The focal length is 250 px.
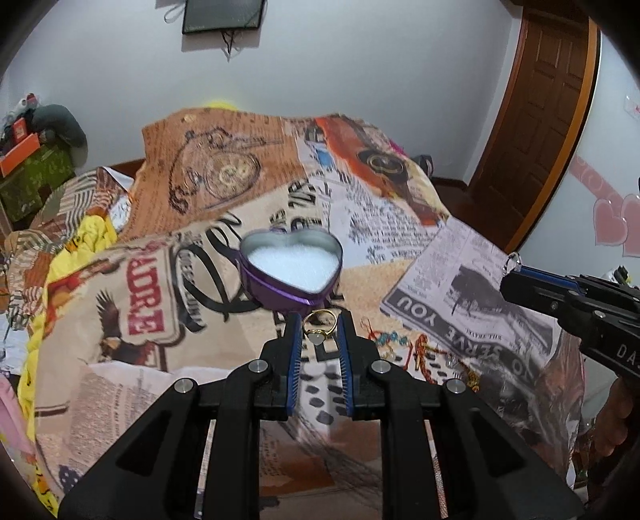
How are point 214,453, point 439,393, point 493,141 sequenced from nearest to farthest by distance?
point 214,453, point 439,393, point 493,141

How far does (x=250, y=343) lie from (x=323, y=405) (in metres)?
0.08

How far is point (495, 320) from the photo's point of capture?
21.0 centimetres

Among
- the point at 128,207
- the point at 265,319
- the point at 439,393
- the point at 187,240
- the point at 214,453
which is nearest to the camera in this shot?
the point at 214,453

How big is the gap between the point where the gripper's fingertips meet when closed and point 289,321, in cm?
2.5

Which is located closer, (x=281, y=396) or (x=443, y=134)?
(x=281, y=396)

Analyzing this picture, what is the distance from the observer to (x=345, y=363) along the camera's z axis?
0.09 meters

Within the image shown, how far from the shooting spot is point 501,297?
252mm

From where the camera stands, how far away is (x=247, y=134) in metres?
0.53

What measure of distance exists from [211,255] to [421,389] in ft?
0.84

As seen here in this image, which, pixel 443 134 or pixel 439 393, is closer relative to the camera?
pixel 439 393

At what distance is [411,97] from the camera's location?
1.31 meters

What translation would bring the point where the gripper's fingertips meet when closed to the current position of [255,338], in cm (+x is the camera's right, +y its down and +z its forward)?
(-5.5, 3.3, 6.2)

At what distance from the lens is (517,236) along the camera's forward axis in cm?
97.8

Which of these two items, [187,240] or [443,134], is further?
[443,134]

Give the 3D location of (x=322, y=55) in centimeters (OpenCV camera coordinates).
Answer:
(0.7, -111.1, 101.6)

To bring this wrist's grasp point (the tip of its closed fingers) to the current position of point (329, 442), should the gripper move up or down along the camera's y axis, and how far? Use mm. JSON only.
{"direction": "down", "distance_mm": 78}

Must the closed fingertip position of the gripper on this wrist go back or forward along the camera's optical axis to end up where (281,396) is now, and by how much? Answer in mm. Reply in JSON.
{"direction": "back", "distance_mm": 62}

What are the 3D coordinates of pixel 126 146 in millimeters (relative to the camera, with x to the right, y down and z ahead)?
(-1147, -655, 994)

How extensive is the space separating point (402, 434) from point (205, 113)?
743mm

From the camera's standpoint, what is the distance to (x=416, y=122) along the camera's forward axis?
1.47 meters

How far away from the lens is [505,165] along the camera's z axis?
57.80 inches

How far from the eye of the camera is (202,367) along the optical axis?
0.16m

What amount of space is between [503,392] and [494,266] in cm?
21.0

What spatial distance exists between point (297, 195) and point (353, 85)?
50.33 inches

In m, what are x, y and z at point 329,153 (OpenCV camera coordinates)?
(0.023, -0.277, 0.618)

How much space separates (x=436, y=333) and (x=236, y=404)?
0.20m
